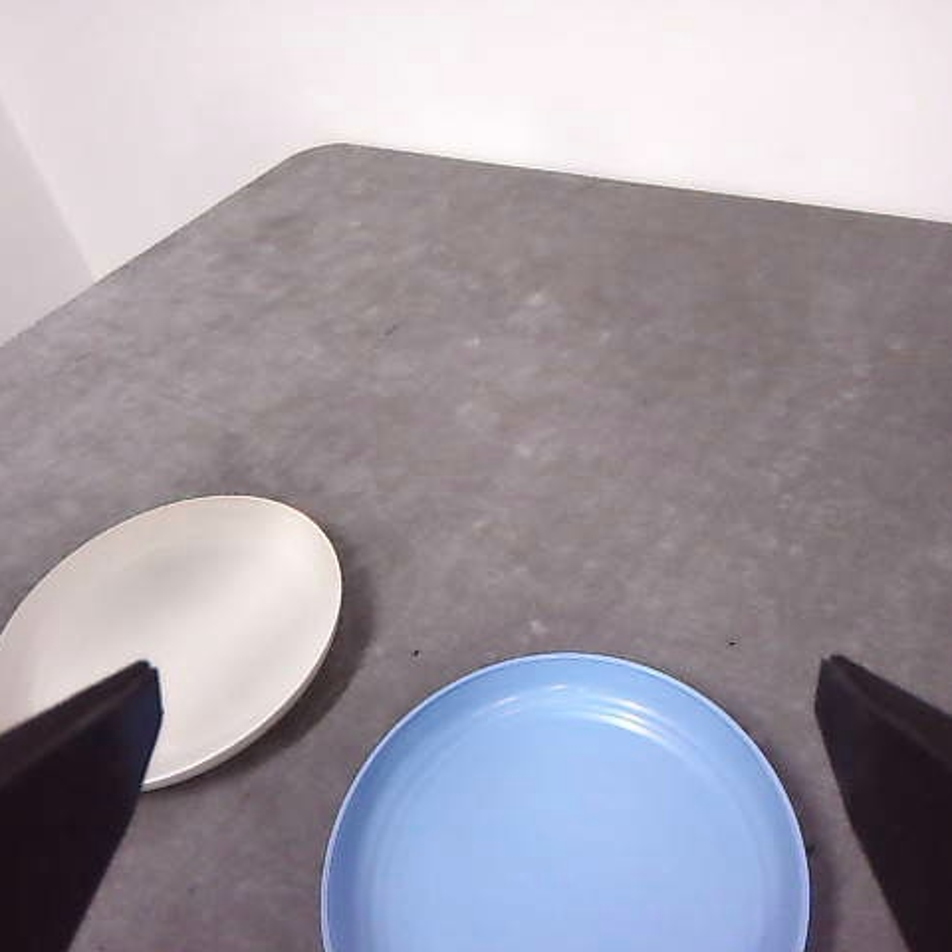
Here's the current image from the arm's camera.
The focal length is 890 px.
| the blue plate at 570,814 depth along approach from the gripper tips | 21.5 centimetres |
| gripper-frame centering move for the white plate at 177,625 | 18.0 centimetres left, 19.8 centimetres down |
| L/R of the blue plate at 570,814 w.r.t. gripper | right |
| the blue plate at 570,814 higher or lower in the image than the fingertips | lower |
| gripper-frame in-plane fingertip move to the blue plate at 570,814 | 3.6 centimetres right, 21.6 centimetres down |
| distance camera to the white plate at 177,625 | 52.0 centimetres |
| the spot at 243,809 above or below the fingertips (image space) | below |
